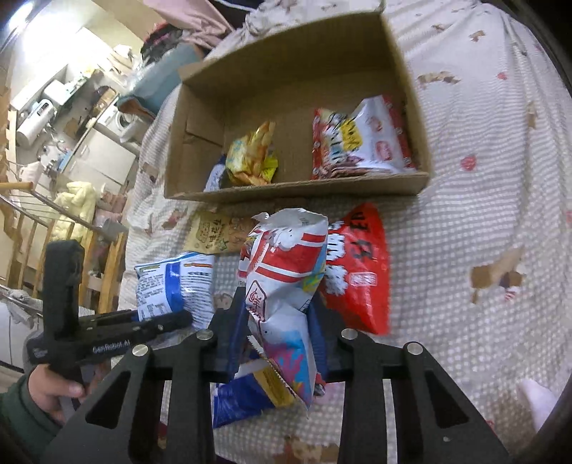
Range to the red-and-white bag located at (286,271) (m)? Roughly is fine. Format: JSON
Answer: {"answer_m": 0.10}
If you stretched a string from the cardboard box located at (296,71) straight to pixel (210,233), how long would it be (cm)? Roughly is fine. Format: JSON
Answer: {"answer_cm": 25}
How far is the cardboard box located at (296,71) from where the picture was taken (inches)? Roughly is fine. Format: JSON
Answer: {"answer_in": 9}
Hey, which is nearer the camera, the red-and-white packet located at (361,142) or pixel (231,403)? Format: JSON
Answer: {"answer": "pixel (231,403)"}
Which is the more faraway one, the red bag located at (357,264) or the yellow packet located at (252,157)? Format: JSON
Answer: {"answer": "yellow packet"}
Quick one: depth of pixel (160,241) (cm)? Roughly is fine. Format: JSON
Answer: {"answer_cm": 34}
